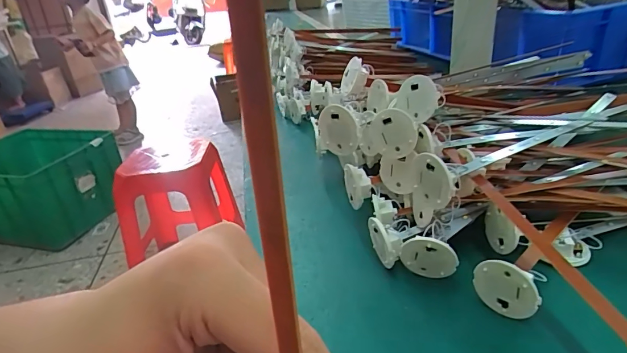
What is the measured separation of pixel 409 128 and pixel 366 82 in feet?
0.396

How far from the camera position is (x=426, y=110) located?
1.032 feet

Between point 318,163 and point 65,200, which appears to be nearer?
point 318,163

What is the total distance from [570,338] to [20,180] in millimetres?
2055

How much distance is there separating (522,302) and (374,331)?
91 millimetres

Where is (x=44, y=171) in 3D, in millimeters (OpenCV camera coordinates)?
(-1196, -22, 1798)

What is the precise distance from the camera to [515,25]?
0.651 metres

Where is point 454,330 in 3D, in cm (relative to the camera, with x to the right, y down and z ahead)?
(8.6, 9.4, 24.8)

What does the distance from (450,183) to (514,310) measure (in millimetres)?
86

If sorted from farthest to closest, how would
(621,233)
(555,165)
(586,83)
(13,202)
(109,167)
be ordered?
(109,167) > (13,202) > (586,83) > (555,165) > (621,233)

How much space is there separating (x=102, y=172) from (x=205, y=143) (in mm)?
866

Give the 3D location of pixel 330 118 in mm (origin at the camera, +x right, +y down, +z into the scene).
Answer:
(13, -44, 304)

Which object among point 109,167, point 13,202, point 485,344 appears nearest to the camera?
point 485,344

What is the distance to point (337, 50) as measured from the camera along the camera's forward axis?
85.3 cm

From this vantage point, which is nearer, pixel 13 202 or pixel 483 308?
pixel 483 308

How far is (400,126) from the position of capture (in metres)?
0.310

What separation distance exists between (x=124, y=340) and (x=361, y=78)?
323 millimetres

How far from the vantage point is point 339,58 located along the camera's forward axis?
82.9 centimetres

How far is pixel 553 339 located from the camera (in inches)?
9.20

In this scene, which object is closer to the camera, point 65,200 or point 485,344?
point 485,344

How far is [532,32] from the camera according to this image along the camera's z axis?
61.2cm

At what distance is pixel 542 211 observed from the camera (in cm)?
31.0

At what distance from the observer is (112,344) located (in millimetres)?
123
